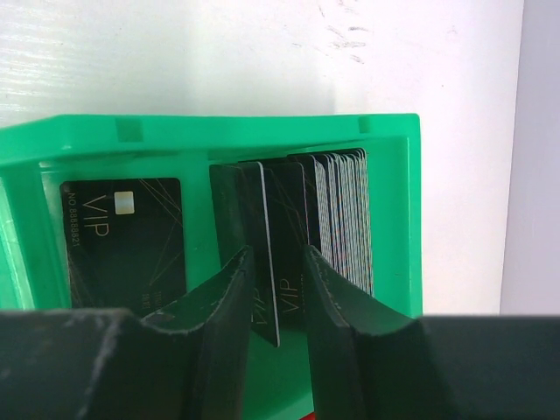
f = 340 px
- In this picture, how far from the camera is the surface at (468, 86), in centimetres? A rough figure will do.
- In this image, the depth of the surface at (468, 86) is roughly 31 cm.
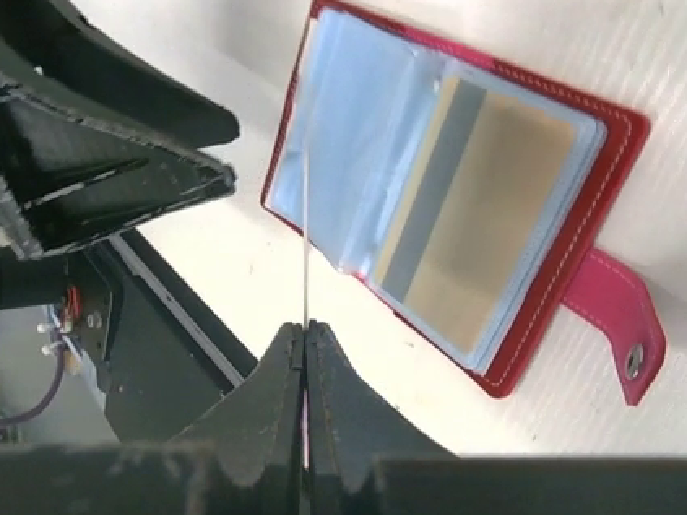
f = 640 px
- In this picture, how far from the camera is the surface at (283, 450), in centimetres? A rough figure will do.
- In this image, the depth of the surface at (283, 450) is roughly 8 cm.
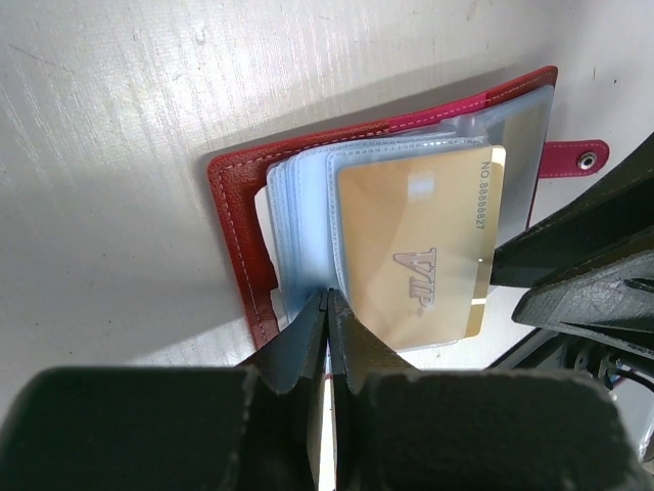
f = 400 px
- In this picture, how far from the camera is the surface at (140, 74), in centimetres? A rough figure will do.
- In this image, the depth of the surface at (140, 74) is roughly 10 cm.
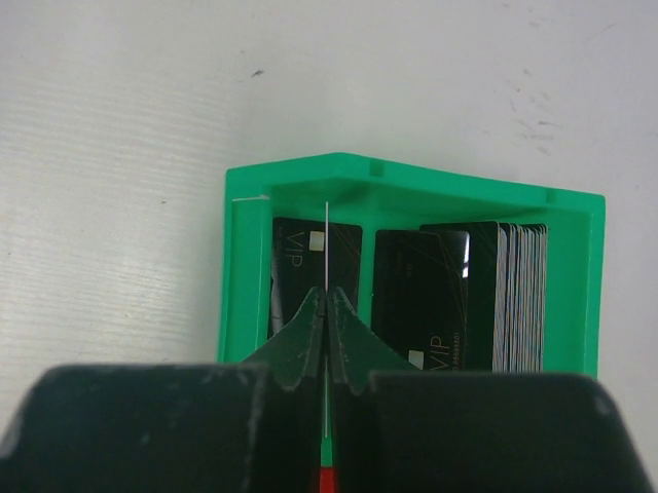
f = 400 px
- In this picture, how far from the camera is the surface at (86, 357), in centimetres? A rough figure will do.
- In this image, the depth of the surface at (86, 357) is roughly 20 cm.
